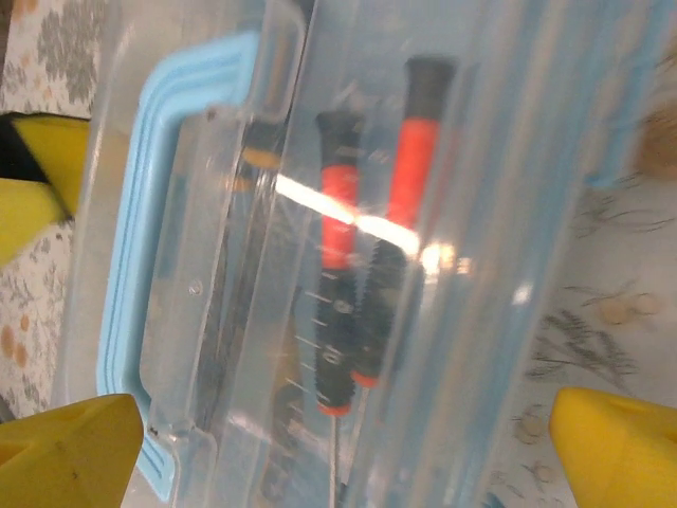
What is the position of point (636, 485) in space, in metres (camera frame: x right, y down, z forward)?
(0.050, 0.039, 0.069)

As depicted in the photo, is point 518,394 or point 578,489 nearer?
point 578,489

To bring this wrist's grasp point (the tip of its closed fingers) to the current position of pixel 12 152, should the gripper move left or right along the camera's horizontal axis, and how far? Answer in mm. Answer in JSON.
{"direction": "left", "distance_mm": 179}

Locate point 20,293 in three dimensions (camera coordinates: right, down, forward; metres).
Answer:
(-0.369, 0.046, 0.469)

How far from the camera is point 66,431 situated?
7.2cm

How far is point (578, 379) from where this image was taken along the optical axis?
170 millimetres

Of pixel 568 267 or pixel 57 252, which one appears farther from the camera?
pixel 57 252

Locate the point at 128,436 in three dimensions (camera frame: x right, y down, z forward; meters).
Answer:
(-0.047, 0.040, 0.089)

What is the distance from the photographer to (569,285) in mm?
171

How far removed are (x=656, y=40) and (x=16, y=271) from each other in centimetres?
60.0

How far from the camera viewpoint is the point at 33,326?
44.9 cm

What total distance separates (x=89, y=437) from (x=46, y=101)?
1.621ft

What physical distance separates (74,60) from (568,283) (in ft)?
1.563

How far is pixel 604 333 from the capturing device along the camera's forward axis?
16.5cm

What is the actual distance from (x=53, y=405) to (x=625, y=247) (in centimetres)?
51.2

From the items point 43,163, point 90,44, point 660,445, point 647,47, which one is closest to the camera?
point 660,445

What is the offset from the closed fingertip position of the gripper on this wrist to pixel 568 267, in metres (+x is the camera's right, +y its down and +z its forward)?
(0.094, -0.030, 0.078)

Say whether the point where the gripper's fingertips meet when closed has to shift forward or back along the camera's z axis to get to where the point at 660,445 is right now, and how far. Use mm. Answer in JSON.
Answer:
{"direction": "back", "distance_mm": 28}

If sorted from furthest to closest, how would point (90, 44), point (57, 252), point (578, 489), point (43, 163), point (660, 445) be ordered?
point (57, 252) > point (90, 44) > point (43, 163) > point (578, 489) > point (660, 445)

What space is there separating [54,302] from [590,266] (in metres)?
0.477

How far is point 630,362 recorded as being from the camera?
160 millimetres

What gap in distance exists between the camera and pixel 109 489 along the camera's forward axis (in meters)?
0.083

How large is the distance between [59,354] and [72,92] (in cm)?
26.4

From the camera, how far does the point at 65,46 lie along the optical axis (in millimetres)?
416

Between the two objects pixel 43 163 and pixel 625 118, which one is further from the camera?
pixel 43 163

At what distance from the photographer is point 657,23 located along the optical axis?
15.6 cm

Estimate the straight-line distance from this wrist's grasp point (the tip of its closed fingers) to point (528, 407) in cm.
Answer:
12.1
